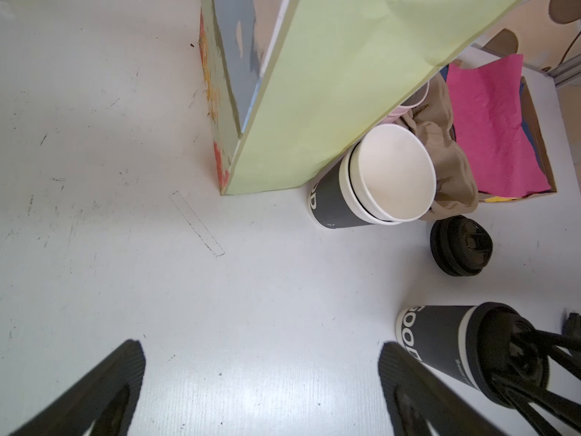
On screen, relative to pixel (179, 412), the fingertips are higher.
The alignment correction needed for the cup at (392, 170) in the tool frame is 12.4 cm to the right and 2.1 cm up.
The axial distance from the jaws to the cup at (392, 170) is 16.3 cm.
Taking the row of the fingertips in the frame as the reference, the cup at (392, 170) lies above it.
